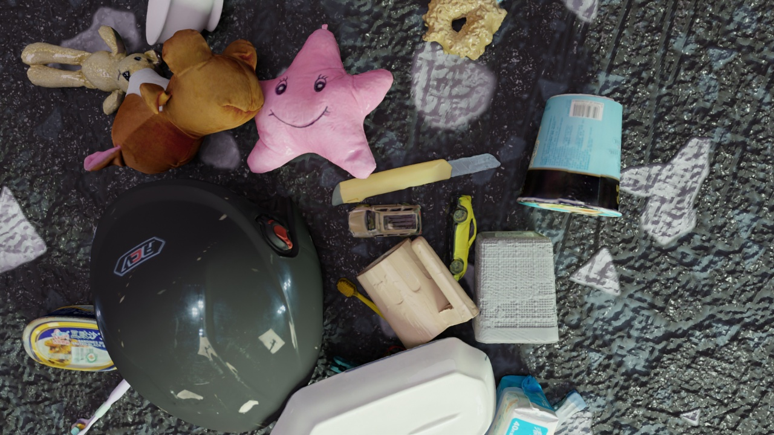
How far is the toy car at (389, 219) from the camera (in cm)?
66.5
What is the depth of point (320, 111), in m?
0.60
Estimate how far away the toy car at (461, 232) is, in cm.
65.2
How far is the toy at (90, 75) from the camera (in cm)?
65.7
